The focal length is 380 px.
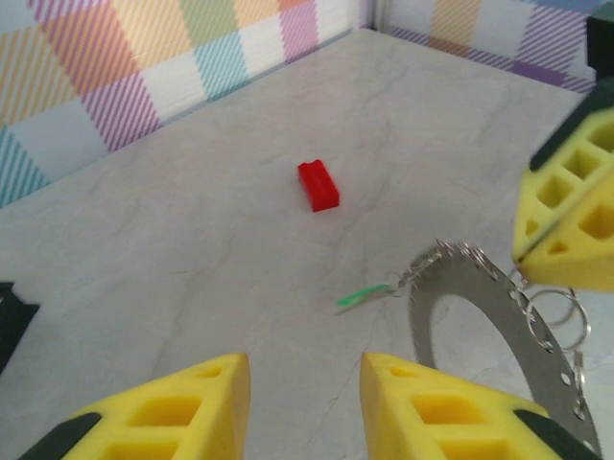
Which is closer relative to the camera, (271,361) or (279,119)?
(271,361)

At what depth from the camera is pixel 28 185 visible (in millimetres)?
486

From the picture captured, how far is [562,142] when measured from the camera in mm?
134

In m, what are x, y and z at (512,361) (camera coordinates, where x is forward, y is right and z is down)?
(0.298, 0.169, 0.105)

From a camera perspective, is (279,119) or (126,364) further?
(279,119)

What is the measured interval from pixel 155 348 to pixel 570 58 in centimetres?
73.1

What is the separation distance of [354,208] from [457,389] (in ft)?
1.174

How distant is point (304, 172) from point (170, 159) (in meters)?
0.194

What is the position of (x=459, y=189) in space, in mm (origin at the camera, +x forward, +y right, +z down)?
(433, 182, -49)

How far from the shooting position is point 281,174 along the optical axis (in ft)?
1.540

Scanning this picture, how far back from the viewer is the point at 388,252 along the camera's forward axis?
14.96 inches

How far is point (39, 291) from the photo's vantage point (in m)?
0.374

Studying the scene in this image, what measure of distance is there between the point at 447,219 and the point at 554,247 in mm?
284

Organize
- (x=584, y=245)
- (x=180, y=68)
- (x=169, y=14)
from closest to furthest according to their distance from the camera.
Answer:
(x=584, y=245) < (x=169, y=14) < (x=180, y=68)

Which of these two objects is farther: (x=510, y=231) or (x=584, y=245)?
(x=510, y=231)

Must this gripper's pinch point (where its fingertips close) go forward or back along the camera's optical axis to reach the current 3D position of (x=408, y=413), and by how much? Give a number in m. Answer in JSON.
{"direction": "back", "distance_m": 0.029}

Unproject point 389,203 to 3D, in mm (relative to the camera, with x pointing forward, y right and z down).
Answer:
(425, 100, -31)

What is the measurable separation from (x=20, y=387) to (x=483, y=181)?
1.646 feet

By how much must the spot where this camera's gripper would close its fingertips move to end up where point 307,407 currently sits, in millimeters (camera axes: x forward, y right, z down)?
(194, 4, 100)

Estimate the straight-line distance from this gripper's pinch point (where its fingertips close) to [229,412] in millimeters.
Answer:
27

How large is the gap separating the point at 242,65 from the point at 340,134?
0.238 m

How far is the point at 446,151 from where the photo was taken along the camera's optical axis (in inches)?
18.86

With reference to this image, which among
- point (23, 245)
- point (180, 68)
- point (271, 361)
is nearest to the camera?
point (271, 361)

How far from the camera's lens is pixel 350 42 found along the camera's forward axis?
717 mm

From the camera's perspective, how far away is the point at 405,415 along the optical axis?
6.4 centimetres

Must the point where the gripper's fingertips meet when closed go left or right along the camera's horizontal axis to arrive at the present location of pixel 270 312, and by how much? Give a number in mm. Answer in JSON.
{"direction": "left", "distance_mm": 29}

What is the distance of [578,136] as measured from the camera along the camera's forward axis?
5.14 inches
